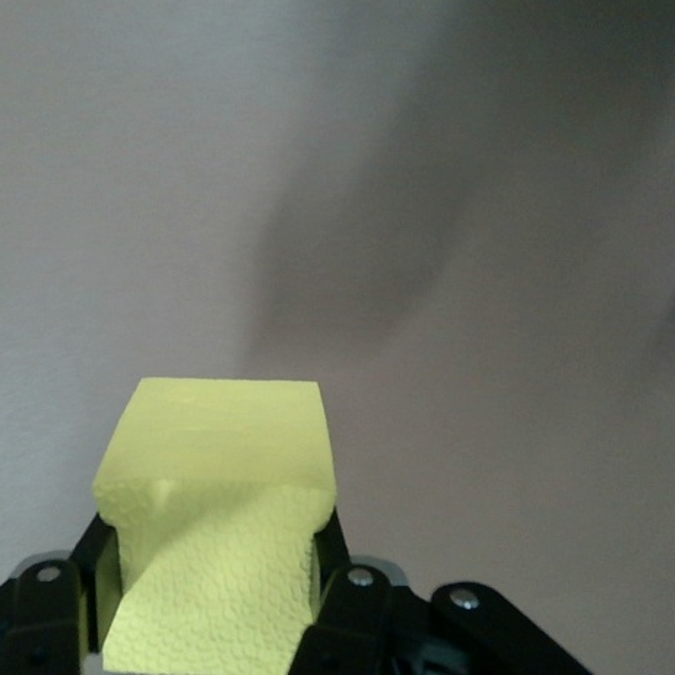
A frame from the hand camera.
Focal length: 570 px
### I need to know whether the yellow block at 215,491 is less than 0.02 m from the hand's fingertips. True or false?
False.

